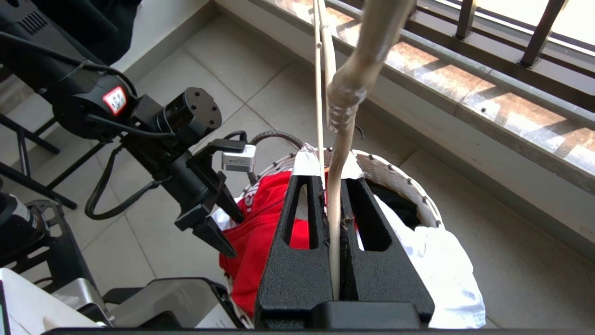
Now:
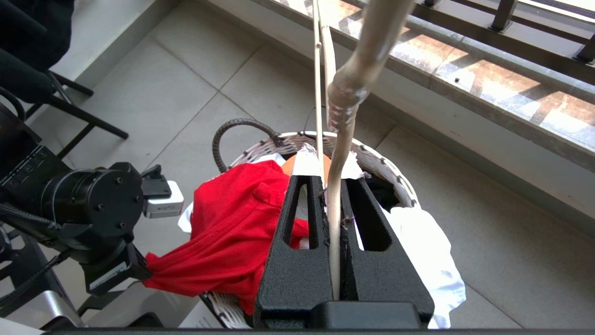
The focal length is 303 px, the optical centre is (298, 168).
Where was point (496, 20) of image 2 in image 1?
[525, 56]
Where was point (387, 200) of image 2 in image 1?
[410, 220]
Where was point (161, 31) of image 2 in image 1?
[194, 44]
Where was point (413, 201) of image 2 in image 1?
[438, 222]
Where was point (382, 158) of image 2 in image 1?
[409, 178]
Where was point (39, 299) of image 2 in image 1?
[73, 286]
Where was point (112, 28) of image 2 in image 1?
[149, 38]
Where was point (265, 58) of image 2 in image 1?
[292, 76]
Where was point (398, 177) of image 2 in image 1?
[423, 197]
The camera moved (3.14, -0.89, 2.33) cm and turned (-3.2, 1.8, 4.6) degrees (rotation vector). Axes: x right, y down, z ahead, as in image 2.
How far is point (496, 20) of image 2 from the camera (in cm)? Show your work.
In image 1: (525, 56)
Lens distortion: small
Without the rotation = (525, 56) rotated by (3.2, -1.8, -4.6) degrees = (505, 21)
Disparity in x = 505 - 496 = 9 px, too small to triangulate
Depth by eye ≈ 46.7 cm
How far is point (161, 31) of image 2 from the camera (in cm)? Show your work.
In image 1: (194, 44)
Lens distortion: small
Without the rotation = (194, 44) rotated by (3.2, -1.8, -4.6) degrees = (170, 32)
Disparity in x = 170 - 161 = 9 px, too small to triangulate
Depth by eye ≈ 132.6 cm
